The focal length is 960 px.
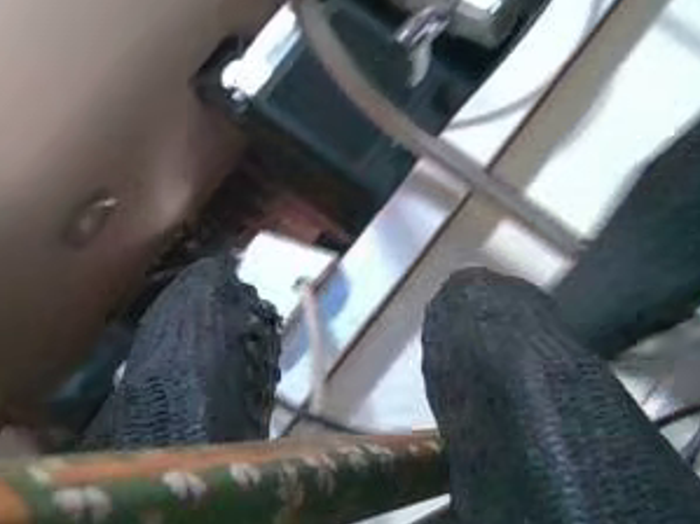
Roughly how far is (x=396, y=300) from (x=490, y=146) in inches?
4.59

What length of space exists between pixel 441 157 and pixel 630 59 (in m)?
0.174

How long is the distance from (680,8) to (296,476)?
25.50 inches

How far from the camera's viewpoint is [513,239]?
629 millimetres

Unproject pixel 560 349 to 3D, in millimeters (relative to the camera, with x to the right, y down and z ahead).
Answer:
(17, 7, 81)

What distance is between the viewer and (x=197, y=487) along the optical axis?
0.211 ft

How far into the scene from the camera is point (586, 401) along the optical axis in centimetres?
7.4

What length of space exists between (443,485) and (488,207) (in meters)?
0.532

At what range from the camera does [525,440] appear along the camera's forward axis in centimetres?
7.3

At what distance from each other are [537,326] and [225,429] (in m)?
0.029

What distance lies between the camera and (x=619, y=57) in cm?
64.9

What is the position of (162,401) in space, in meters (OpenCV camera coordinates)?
(-0.017, 0.012, 0.082)

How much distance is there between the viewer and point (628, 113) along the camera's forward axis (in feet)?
2.103

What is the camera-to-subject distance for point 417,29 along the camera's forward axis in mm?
413

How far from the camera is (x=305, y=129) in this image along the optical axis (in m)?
0.697

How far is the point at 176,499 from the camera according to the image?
0.063 metres

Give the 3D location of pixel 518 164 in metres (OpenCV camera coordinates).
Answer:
(0.109, -0.064, 0.635)

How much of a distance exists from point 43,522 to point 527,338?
4.3 cm
